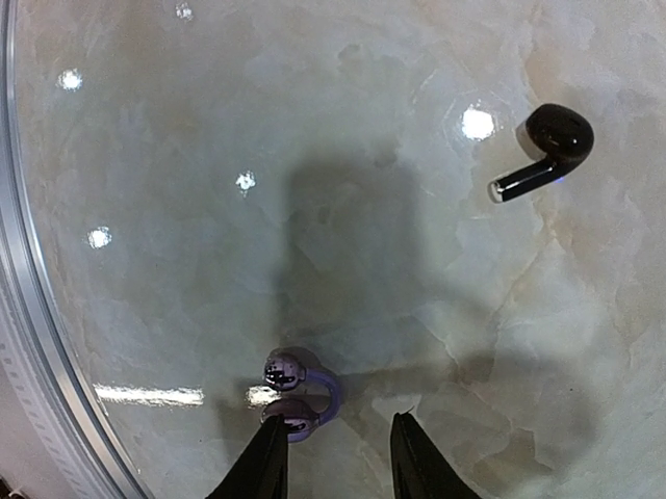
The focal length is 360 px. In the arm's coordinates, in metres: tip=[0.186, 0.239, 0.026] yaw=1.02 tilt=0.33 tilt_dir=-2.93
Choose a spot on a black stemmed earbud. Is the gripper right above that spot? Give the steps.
Black stemmed earbud: at (548, 146)
Spot straight below the gripper: (350, 396)
Error right in the picture ≈ 0.053 m
Error up in the picture ≈ 0.078 m
Picture right, in the arm's axes = (cos(yaw), sin(yaw)) = (cos(1.02), sin(1.02)) = (0.523, 0.852)
Picture up, in the arm's axes = (-sin(yaw), cos(yaw)) = (-0.852, 0.523)
Move = error right * picture right + error up * picture up = 0.053 * (0.523, 0.852) + 0.078 * (-0.852, 0.523) = (-0.039, 0.086) m
Goal = tip + move = (0.186, 0.239) + (-0.039, 0.086) = (0.147, 0.325) m
Distance to move = sqrt((-0.039)^2 + 0.086^2) = 0.094 m
Lined up (within 0.02 m)? 0.094 >= 0.02, so no
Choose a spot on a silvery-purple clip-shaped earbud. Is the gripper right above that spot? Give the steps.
Silvery-purple clip-shaped earbud: at (283, 371)
Spot straight below the gripper: (350, 396)
Error right in the picture ≈ -0.019 m
Error up in the picture ≈ 0.012 m
Picture right, in the arm's axes = (cos(yaw), sin(yaw)) = (cos(1.02), sin(1.02)) = (0.523, 0.852)
Picture up, in the arm's axes = (-sin(yaw), cos(yaw)) = (-0.852, 0.523)
Move = error right * picture right + error up * picture up = -0.019 * (0.523, 0.852) + 0.012 * (-0.852, 0.523) = (-0.020, -0.010) m
Goal = tip + move = (0.186, 0.239) + (-0.020, -0.010) = (0.166, 0.229) m
Distance to move = sqrt((-0.020)^2 + (-0.010)^2) = 0.022 m
Lined up (within 0.02 m)? 0.022 >= 0.02, so no
